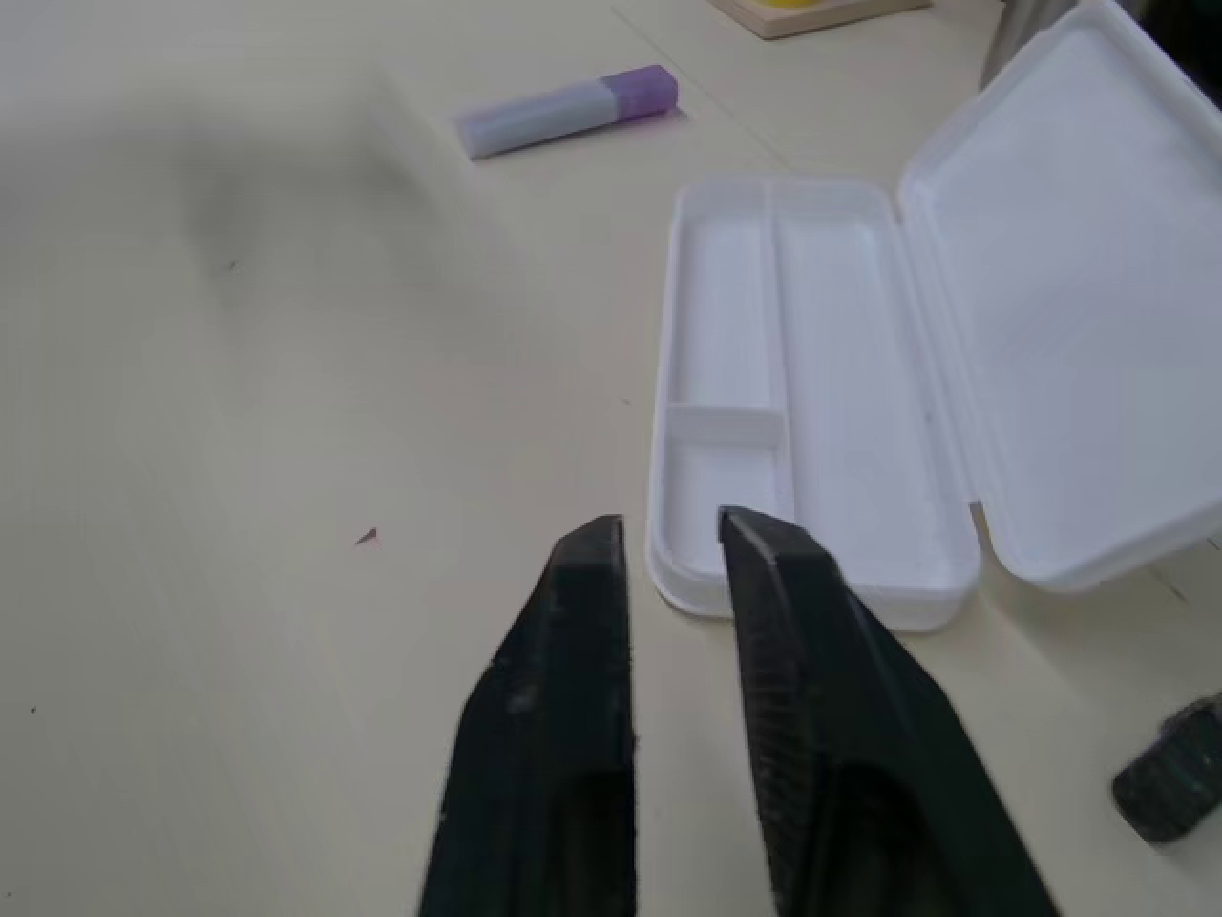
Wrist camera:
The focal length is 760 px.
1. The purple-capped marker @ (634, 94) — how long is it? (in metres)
It measures roughly 0.113 meters.
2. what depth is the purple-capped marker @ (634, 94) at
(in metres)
Roughly 0.373 meters from the viewpoint.
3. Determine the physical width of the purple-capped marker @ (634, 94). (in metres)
Maybe 0.023 meters.
